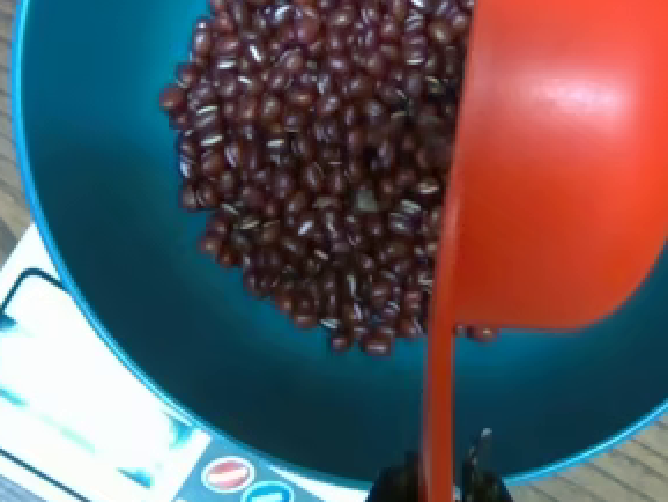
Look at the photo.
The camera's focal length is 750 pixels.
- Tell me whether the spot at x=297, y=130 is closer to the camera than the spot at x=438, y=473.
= Nope.
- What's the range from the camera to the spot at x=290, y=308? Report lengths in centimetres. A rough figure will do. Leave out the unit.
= 21
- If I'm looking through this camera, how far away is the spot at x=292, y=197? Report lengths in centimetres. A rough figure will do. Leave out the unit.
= 20
